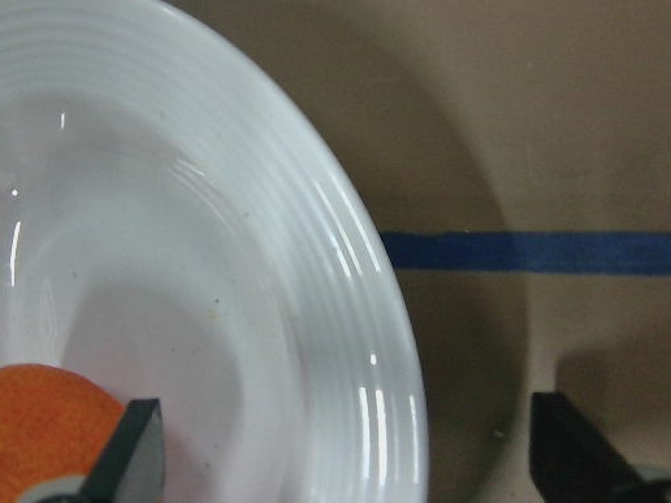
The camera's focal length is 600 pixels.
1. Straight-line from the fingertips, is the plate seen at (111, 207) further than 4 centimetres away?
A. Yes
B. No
A
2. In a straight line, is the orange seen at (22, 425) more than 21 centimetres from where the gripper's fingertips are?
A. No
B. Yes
A
